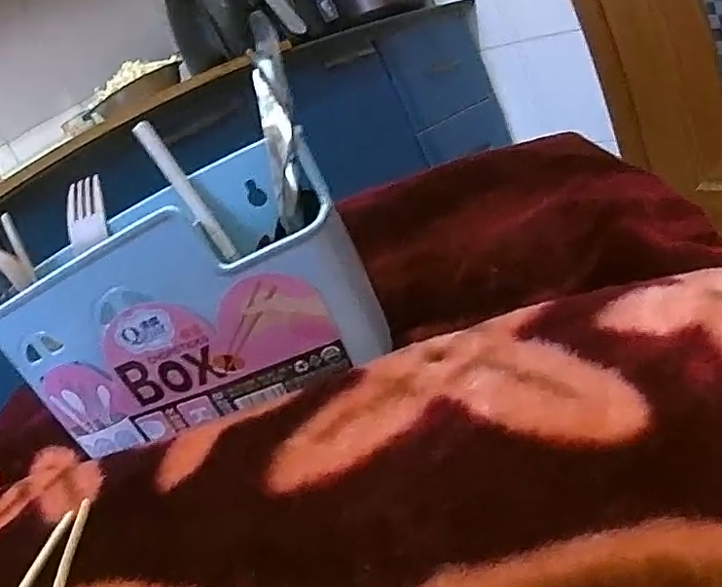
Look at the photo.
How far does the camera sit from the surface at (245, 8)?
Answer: 1181mm
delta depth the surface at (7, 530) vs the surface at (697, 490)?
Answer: 137mm
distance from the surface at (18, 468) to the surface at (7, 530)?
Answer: 124mm
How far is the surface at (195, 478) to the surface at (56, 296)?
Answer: 112mm
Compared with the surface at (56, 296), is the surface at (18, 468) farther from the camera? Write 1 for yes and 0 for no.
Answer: 1
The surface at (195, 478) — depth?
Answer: 237mm
